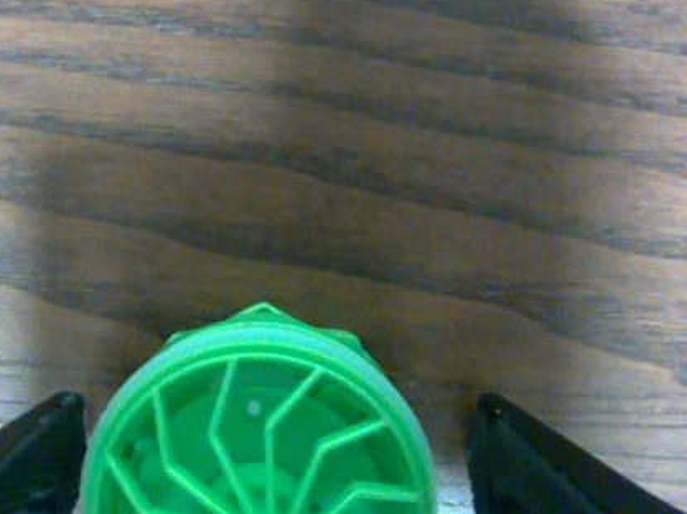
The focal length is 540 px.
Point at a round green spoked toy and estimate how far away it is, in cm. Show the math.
Position in the image: (259, 435)
Opposite edges: (101, 416), (414, 416)
Size in the image = 414 − 101 = 313 px
Actual size ≈ 4.4 cm
Depth = focal length × actual size ÷ size in the image = 540 × 4.4 ÷ 313 = 7.6 cm
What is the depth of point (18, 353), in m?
0.100
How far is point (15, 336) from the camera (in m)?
0.100
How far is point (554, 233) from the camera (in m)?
0.095
